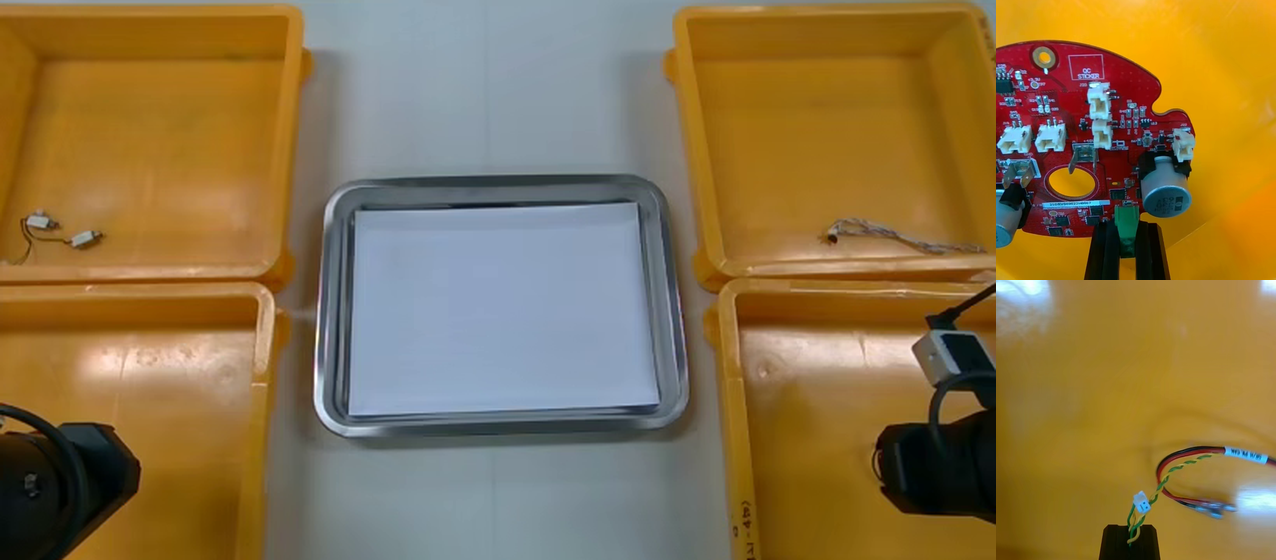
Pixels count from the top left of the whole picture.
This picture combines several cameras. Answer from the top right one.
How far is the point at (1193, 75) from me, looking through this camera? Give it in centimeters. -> 16.3 cm, roughly.
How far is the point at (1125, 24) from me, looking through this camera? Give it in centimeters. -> 15.0 cm, roughly.
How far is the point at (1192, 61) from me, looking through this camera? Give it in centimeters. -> 15.9 cm, roughly.
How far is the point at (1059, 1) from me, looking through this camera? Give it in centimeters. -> 14.6 cm, roughly.
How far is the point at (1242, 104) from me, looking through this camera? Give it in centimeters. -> 17.0 cm, roughly.
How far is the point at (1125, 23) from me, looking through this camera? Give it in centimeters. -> 15.0 cm, roughly.
